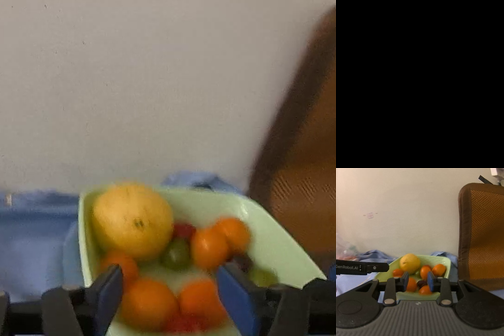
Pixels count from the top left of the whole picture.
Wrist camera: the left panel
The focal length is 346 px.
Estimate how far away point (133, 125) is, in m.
0.315
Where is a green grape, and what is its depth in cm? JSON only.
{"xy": [176, 253], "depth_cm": 27.8}
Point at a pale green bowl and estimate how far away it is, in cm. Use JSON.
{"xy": [283, 243], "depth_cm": 28.6}
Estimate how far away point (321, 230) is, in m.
0.391
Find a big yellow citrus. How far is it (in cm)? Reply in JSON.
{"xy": [131, 220], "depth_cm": 25.0}
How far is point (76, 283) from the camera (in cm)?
24.4
